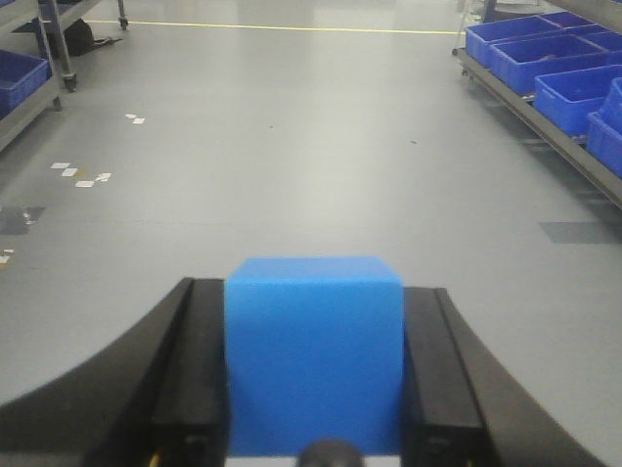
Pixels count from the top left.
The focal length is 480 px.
1. Of the two, the spot at x=184, y=42 and the spot at x=511, y=149, which one is farther back?
The spot at x=184, y=42.
2. How far back from the lens is the spot at x=589, y=135?
184 centimetres.
3. If you measured from the camera, how much farther would the spot at x=18, y=368 be than the spot at x=353, y=314?
114 centimetres.
4. Taking depth into account, what's the distance between the spot at x=605, y=201 and the spot at x=18, y=368?
214 centimetres.
5. depth from camera for the spot at x=247, y=155
216 centimetres.
6. Find the distance between the spot at x=605, y=201 and the camera.
200 centimetres.
